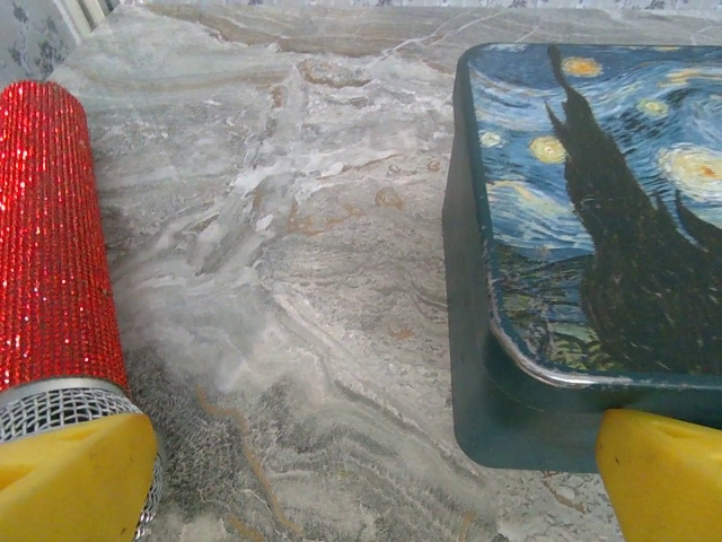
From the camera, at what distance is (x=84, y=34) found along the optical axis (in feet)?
1.286

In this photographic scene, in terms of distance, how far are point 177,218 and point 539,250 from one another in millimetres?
174

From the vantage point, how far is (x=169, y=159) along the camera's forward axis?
0.241 m

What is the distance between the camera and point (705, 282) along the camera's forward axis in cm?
9.4

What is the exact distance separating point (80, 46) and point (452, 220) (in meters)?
0.326

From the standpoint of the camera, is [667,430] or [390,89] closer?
[667,430]

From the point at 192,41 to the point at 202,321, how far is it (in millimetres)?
249

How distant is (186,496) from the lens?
139 millimetres

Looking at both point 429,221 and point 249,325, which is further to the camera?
point 429,221

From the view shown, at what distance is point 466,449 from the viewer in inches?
5.61

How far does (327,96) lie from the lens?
27.5 centimetres

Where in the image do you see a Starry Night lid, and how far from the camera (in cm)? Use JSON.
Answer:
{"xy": [587, 226], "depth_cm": 10.5}

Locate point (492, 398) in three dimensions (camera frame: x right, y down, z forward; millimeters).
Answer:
(30, 30, 106)

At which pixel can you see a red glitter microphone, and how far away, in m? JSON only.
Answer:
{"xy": [51, 237], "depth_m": 0.159}

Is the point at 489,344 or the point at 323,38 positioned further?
the point at 323,38

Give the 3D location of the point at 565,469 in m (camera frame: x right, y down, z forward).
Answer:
(0.061, 0.060, 0.134)

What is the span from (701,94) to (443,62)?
19.1 cm

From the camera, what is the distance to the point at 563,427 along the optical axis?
0.103 m

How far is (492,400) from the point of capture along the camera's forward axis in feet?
0.351
